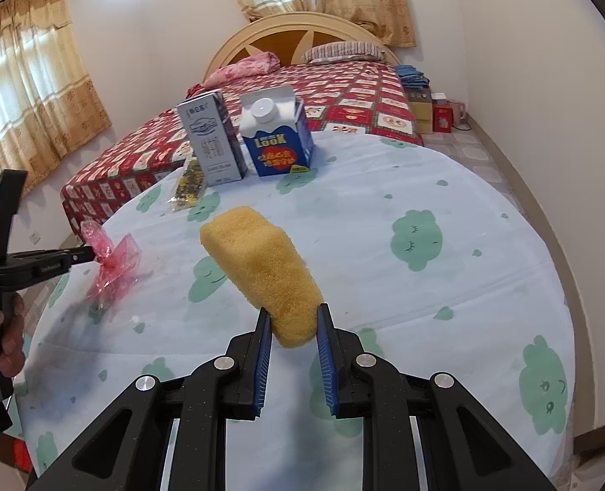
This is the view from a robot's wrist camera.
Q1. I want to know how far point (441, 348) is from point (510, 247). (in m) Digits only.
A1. 0.112

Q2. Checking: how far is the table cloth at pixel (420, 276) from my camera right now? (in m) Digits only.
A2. 0.173

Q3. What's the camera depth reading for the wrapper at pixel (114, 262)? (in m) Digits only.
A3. 0.232

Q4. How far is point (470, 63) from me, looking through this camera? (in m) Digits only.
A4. 1.427

